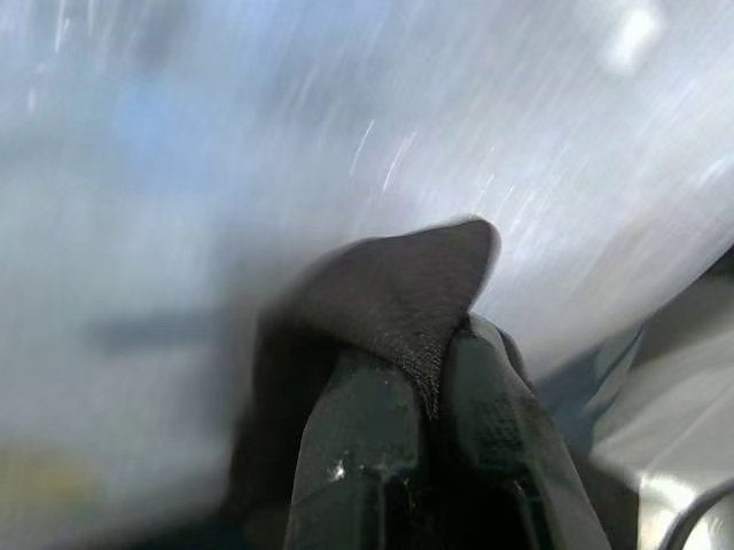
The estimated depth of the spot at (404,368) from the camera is 7 cm.
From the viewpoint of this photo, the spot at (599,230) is 18 cm away.
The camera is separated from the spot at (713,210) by 22 cm.
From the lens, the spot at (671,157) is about 18 cm away.
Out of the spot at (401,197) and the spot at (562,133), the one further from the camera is the spot at (562,133).
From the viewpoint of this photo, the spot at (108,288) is 10 cm away.
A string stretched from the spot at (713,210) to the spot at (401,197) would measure 18 cm.
